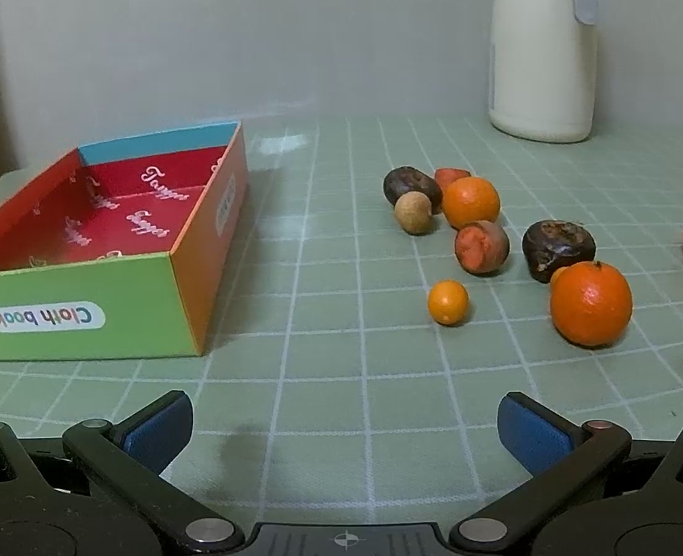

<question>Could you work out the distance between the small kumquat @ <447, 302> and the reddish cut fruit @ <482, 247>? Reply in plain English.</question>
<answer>2.0 inches</answer>
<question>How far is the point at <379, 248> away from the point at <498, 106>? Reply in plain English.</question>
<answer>I get 12.2 inches.</answer>
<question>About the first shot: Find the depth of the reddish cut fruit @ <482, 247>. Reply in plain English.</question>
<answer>It's about 9.9 inches away.</answer>
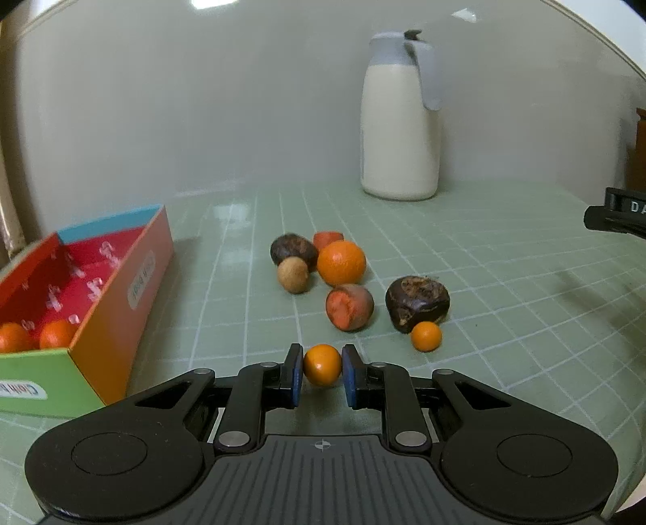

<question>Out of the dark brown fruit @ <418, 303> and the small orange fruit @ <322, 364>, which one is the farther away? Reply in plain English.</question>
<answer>My answer is the dark brown fruit.</answer>
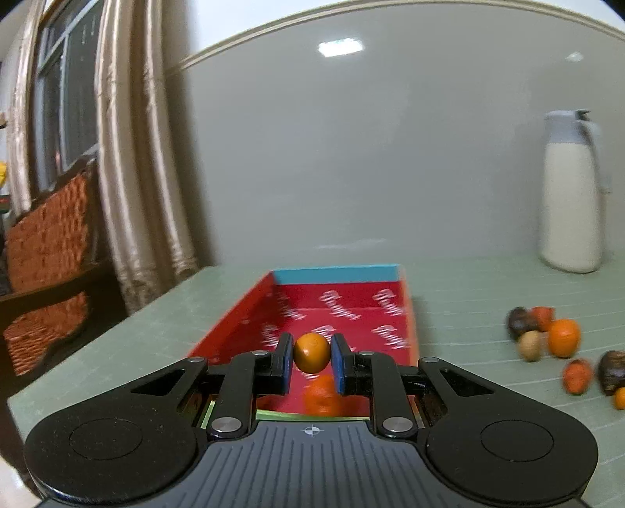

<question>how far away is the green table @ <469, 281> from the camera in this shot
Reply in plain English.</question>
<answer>The green table @ <469, 281> sits about 15.4 inches away.</answer>
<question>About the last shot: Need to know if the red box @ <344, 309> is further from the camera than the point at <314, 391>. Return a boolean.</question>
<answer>True</answer>
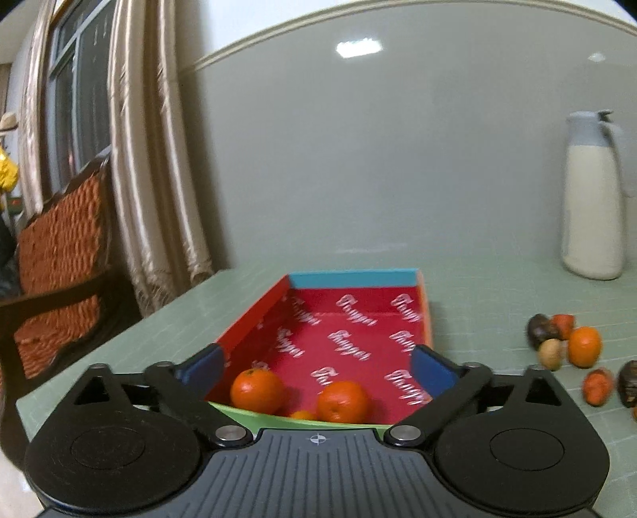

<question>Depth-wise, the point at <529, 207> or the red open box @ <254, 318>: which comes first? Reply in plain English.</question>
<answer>The red open box @ <254, 318> is closer.</answer>
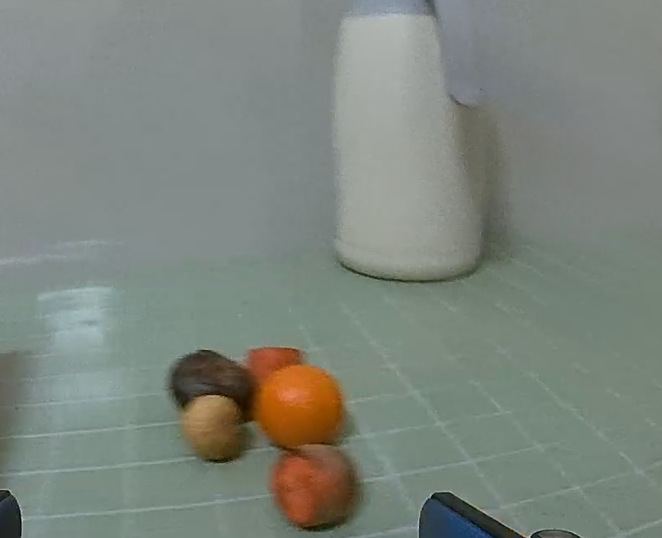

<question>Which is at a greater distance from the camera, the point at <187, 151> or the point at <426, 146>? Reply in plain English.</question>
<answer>The point at <187, 151> is farther.</answer>
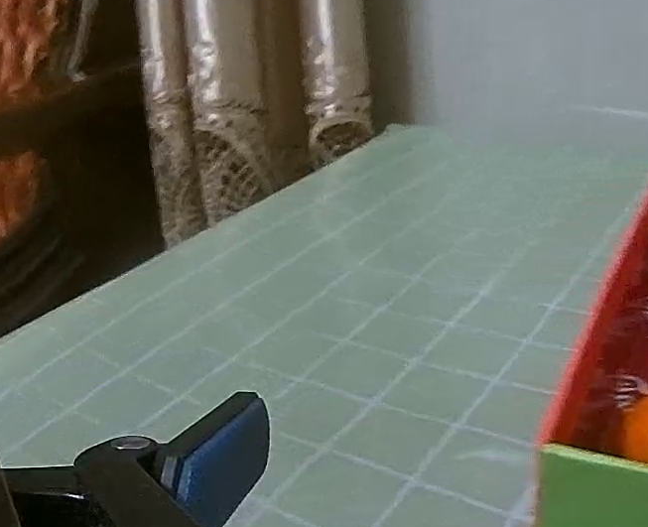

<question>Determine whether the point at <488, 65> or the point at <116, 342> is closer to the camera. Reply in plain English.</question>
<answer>That would be the point at <116, 342>.</answer>
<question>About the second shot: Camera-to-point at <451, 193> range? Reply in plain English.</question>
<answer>Roughly 18.6 inches.</answer>
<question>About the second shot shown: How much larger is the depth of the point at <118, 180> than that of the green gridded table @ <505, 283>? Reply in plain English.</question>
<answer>I'd say 9.0 inches.</answer>
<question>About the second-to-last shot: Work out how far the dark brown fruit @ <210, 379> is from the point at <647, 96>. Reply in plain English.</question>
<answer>Best guess: 25.1 inches.</answer>
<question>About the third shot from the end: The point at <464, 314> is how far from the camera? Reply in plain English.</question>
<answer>It's roughly 13.0 inches from the lens.</answer>
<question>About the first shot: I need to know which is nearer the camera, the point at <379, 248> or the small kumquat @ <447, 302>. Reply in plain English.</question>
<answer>The small kumquat @ <447, 302>.</answer>
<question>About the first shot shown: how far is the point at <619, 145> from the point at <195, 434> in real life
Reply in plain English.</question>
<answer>It comes to 21.2 inches.</answer>
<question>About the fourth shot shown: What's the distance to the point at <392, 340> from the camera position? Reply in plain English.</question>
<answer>That's 12.0 inches.</answer>
